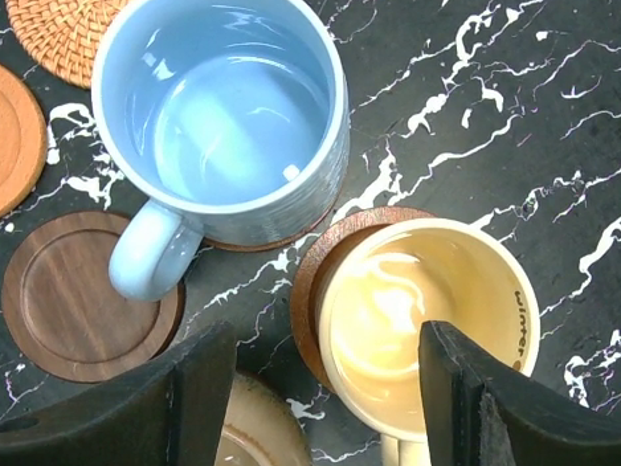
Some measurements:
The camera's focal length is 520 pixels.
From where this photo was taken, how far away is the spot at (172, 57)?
23.2 cm, roughly.
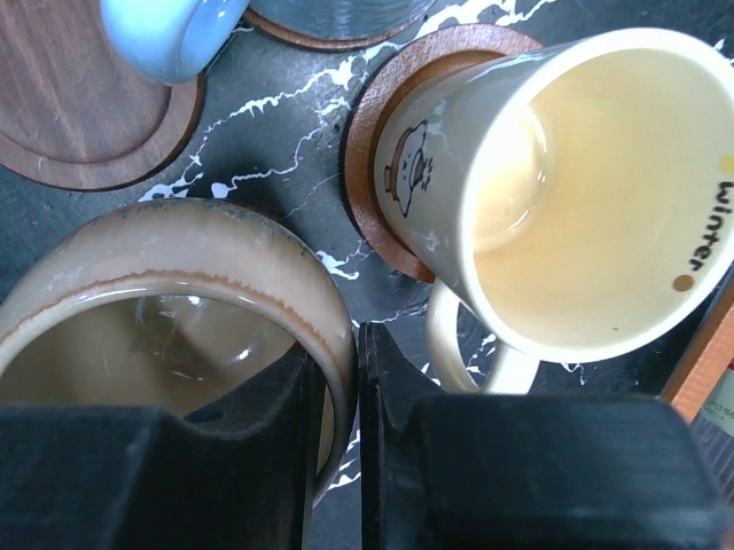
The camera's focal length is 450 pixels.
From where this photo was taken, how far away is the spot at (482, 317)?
11.0 cm, roughly.
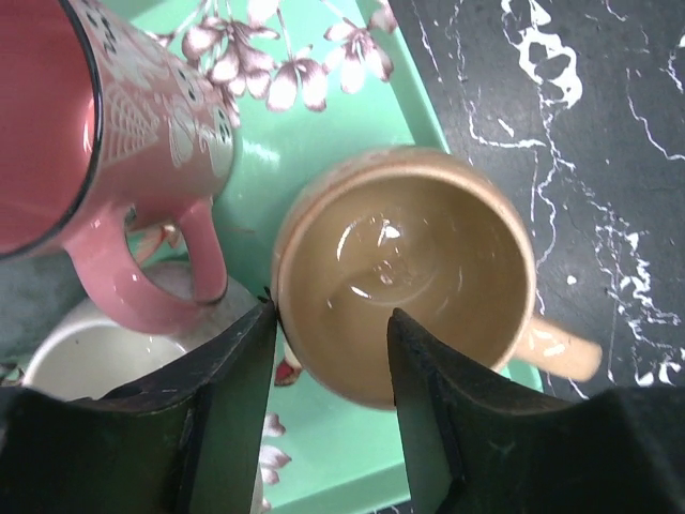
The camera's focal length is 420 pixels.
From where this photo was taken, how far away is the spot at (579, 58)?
20.5 cm, roughly.
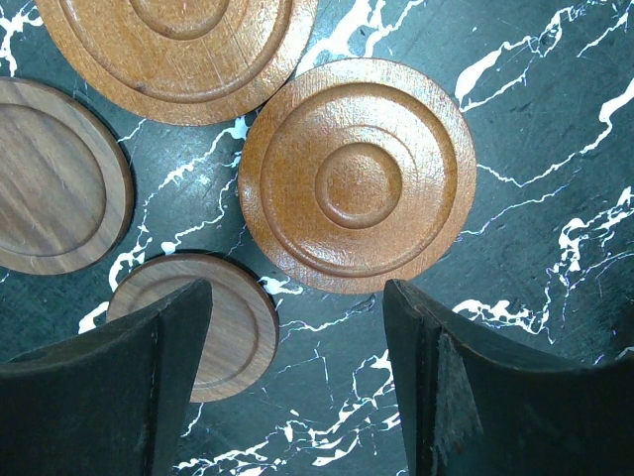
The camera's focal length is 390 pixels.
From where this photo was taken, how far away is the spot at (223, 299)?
19.9 cm, roughly.
